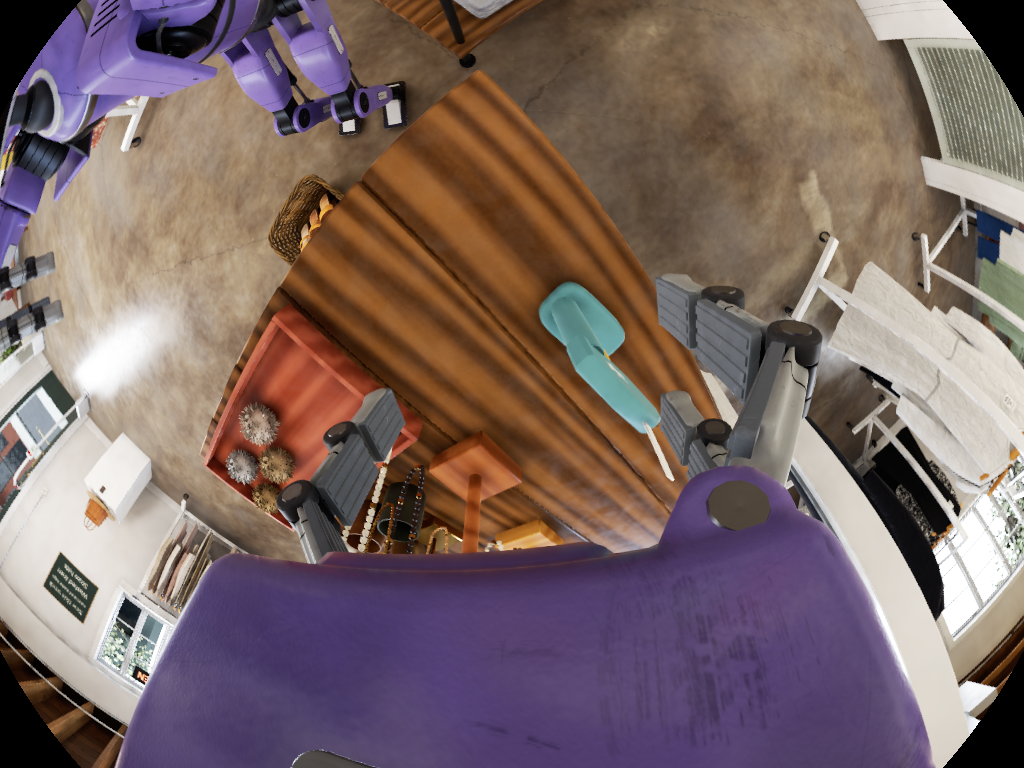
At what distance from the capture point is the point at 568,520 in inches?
26.72

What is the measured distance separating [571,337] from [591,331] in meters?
0.022

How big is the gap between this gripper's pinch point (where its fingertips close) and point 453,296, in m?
0.301

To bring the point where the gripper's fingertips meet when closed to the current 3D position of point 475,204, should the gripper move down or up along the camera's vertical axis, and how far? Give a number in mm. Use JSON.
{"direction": "up", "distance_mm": 204}

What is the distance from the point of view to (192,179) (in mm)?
1045

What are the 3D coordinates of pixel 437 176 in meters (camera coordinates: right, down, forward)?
(-0.083, -0.231, 0.335)

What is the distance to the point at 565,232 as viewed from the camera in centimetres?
37.4

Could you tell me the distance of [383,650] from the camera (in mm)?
24

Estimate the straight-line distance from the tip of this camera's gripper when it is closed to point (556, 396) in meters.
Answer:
0.361

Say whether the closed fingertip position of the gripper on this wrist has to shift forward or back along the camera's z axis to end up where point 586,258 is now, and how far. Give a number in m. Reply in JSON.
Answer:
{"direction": "forward", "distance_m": 0.245}

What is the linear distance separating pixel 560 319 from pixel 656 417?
0.478ft

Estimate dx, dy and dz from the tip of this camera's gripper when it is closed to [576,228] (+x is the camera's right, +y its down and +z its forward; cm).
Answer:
(6.9, -18.2, 22.4)

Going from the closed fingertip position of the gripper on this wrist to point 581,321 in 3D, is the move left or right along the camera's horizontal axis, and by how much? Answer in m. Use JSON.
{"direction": "right", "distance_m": 0.067}

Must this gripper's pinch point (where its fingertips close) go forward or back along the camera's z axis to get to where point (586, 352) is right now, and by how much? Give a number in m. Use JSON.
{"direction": "forward", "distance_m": 0.151}

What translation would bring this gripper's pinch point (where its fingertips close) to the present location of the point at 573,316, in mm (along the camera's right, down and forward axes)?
(60, -73, 213)

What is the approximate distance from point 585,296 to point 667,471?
9.01 inches

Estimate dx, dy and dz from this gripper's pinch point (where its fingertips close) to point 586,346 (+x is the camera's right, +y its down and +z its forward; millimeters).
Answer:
(61, -35, 158)

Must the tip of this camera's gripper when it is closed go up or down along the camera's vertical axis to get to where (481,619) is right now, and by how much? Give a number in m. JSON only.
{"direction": "down", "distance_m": 0.019}

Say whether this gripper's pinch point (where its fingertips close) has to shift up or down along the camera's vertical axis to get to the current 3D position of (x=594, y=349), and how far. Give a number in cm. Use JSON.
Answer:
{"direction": "up", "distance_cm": 3.3}

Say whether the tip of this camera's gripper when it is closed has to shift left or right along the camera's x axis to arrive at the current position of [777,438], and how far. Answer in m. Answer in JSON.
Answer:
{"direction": "right", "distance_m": 0.036}
